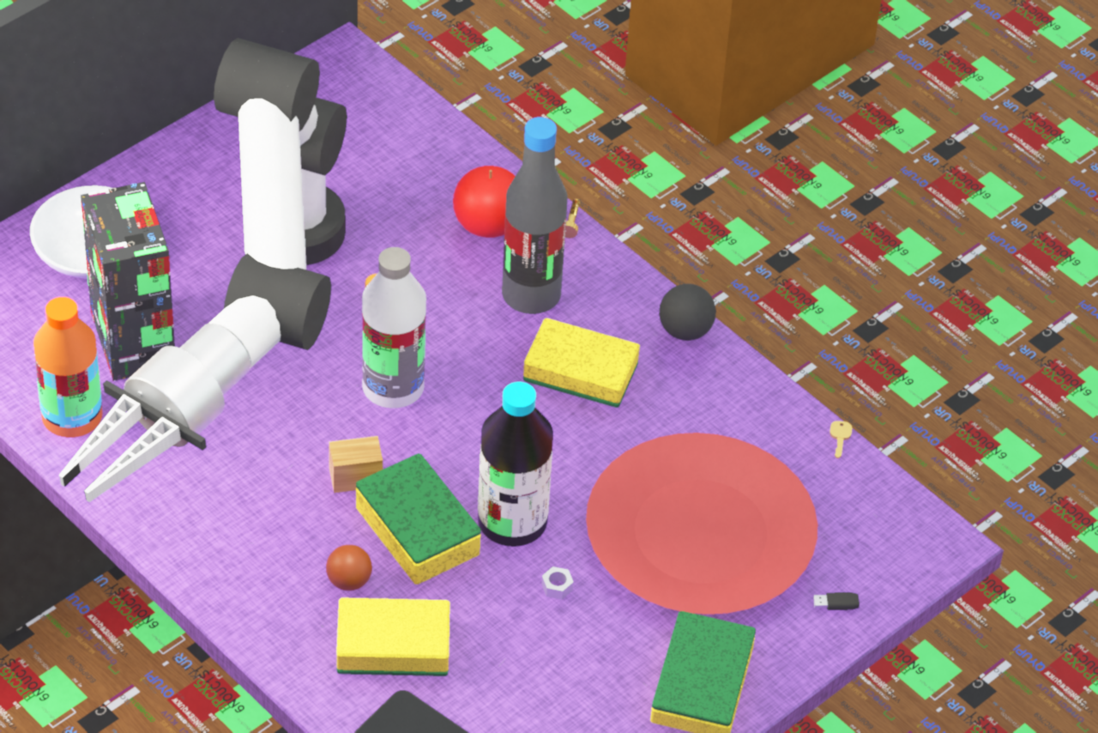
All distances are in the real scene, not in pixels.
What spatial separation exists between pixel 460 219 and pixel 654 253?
947 mm

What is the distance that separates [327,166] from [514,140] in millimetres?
1159

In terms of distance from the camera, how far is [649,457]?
10.569 ft

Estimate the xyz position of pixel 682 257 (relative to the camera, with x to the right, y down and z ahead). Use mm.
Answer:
(171, -140, 4314)

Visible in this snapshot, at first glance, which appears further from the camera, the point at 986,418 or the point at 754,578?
the point at 986,418

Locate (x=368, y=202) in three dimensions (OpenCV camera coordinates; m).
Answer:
(-0.186, -0.169, 3.450)

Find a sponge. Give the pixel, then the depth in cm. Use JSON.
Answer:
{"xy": [581, 362], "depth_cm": 327.8}

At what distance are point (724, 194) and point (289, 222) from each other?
4.508 ft

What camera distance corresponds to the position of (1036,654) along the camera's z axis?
12.851 ft

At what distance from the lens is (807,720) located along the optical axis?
3841 millimetres

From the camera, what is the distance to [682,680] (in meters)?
3.031

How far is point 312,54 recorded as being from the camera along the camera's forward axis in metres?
3.592

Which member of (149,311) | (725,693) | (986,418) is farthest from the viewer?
(986,418)

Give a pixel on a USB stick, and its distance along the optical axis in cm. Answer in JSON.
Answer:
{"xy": [837, 601], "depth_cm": 312.2}

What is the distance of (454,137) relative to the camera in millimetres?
3517

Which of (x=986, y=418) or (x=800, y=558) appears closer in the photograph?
(x=800, y=558)

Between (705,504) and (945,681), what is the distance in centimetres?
78.8

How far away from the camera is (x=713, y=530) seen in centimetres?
317.8

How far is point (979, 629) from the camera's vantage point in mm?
3937
